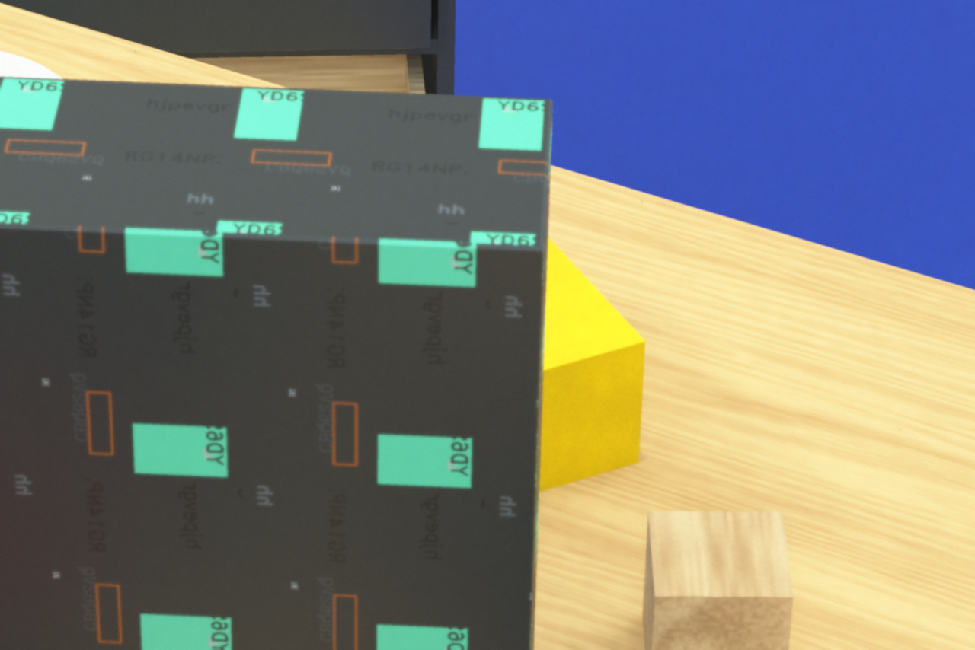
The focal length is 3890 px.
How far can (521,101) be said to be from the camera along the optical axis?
2.701ft

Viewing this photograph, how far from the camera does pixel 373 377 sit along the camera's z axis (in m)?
0.798

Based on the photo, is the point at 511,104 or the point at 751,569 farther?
the point at 751,569

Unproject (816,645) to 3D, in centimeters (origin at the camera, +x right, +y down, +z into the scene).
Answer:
(8.2, 8.0, 97.4)

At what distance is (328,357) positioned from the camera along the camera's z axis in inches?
31.34

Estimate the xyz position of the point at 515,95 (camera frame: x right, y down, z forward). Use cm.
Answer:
(1.9, -16.0, 272.0)

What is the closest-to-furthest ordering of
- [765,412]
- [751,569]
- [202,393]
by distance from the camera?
[202,393] < [751,569] < [765,412]

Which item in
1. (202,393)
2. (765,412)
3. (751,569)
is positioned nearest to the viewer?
(202,393)

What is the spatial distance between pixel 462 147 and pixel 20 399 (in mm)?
105

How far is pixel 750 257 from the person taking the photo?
1115 mm

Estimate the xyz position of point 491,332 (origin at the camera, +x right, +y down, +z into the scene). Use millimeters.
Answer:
(1, 2, 791)

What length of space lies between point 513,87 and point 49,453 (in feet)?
6.324

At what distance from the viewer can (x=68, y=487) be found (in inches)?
32.23

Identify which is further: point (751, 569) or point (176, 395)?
point (751, 569)

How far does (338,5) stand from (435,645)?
47.24 inches

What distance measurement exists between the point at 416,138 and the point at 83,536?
11.1 centimetres

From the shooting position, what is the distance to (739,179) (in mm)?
2638

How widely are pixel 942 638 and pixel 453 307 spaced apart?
23.9cm

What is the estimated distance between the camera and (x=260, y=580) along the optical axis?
0.831 metres

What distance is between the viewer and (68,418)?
80.8 centimetres

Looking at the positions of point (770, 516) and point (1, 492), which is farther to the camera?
point (770, 516)

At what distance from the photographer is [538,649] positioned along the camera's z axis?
970 mm

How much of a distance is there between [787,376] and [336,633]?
0.262 m
